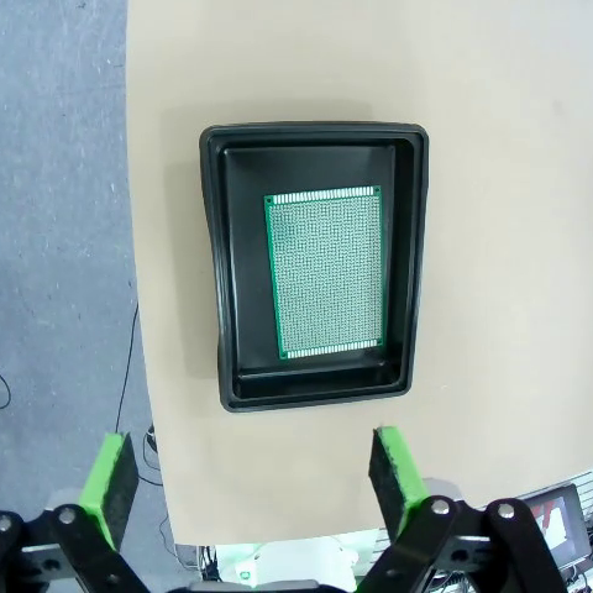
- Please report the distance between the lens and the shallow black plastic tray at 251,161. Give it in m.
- The shallow black plastic tray at 251,161 sits about 0.273 m away.
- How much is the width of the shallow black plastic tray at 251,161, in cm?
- 13.2 cm, roughly.
